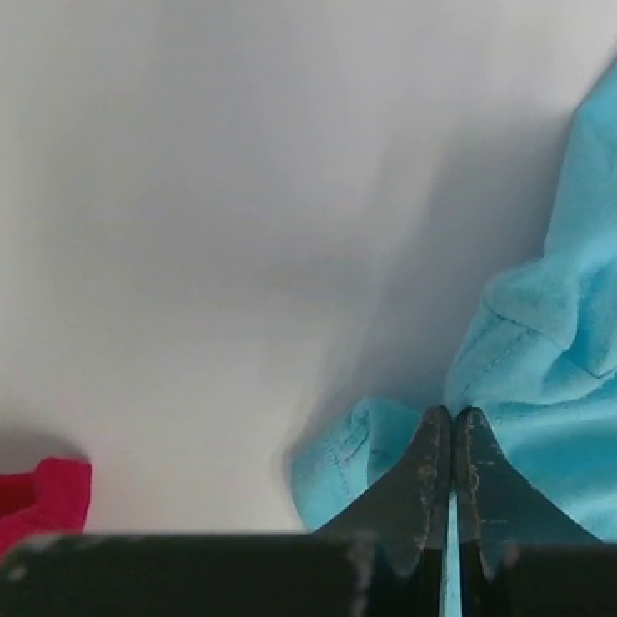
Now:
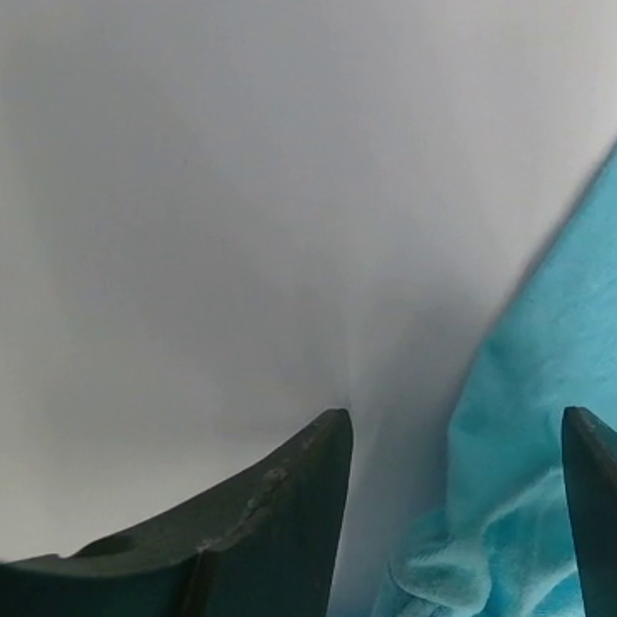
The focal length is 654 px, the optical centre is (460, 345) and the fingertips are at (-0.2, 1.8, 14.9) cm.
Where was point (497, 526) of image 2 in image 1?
[590, 274]
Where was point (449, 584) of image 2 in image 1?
[539, 309]
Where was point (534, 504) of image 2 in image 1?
out of view
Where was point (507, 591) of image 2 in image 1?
[594, 336]
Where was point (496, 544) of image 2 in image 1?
[587, 290]
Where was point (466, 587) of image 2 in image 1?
[554, 316]
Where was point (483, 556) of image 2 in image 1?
[573, 291]
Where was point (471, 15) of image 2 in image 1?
out of view
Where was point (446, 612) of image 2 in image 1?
[533, 336]
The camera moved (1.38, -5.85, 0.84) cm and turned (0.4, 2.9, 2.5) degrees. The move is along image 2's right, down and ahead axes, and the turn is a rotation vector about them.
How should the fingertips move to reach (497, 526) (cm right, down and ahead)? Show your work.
Same point in image 1: (590, 274)
Lens distortion: small
With the camera's turn undone = (590, 274) rotated by (-0.4, -2.9, -2.5) degrees = (553, 274)
Disparity in y = 274 - 526 = -252 px
Pixels from centre = 274 - 345 = -71 px
Depth = (focal length * move down - pixels from centre * move ahead) / disparity = (654 * (-5.85) - (-71) * 0.84) / (-252) = (-3825.9 - (-59.64)) / (-252) = -3766.26 / (-252) = 14.9 cm
Right of the camera = (x - centre x) * depth / focal length = (497 - 460) * 14.9 / 654 = 0.8 cm
Down from the camera = (y - centre y) * depth / focal length = (526 - 345) * 14.9 / 654 = 4.1 cm
From the fingertips = (right, down, depth) - fingertips = (0.8, 4.1, 14.9) - (-0.2, 1.8, 14.9) = (1.0, 2.3, 0.0) cm
Between the fingers? maybe
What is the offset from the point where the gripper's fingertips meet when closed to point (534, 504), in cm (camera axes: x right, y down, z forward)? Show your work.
Same point in image 1: out of view, so can't triangulate
Depth ≈ 16.3 cm
Right of the camera = (x - centre x) * depth / focal length = (534 - 460) * 16.3 / 654 = 1.8 cm
Down from the camera = (y - centre y) * depth / focal length = (504 - 345) * 16.3 / 654 = 4.0 cm
From the fingertips = (right, down, depth) - fingertips = (1.8, 4.0, 16.3) - (-0.2, 1.8, 14.9) = (2.0, 2.2, 1.4) cm
Between the fingers? no
